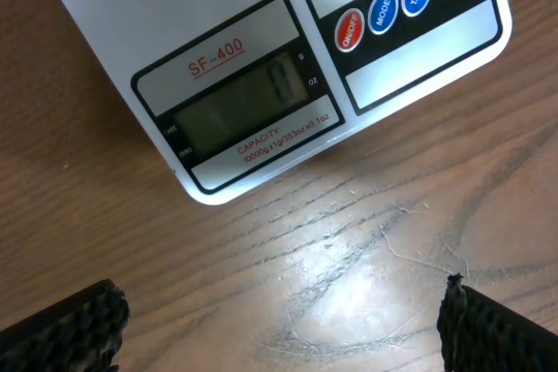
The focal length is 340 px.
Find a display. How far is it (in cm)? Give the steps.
Pixel: (224, 117)
Edge pixels: (187, 137), (298, 75)
Apparent span = sqrt((298 - 187)^2 + (137 - 75)^2) = 127 px
Real span: about 5.1 cm
Depth = focal length * real span / apparent span = 340 * 5.1 / 127 = 13.7 cm
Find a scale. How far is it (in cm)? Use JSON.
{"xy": [254, 79], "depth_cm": 13.2}
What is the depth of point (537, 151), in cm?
16.4
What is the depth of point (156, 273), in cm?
17.1
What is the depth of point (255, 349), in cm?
18.3
